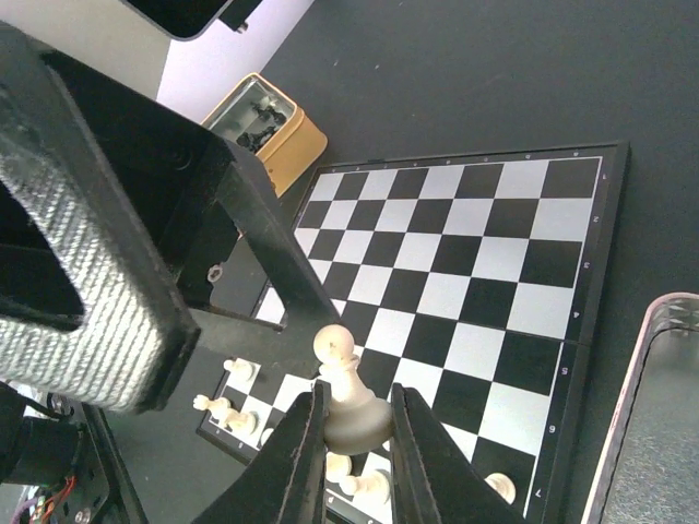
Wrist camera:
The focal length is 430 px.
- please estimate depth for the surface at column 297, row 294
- Around 0.110m.
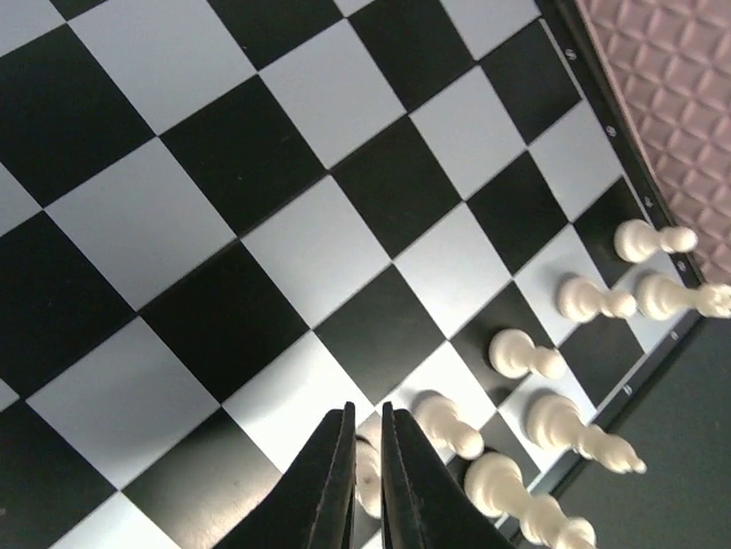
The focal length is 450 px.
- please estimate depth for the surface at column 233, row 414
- Around 0.121m.
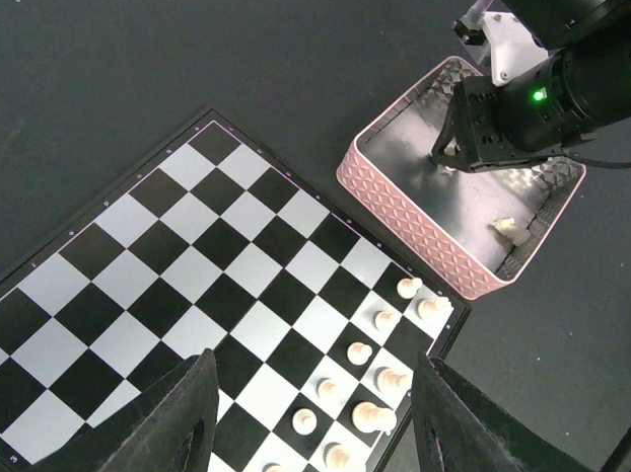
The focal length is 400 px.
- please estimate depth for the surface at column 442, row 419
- Around 0.073m.
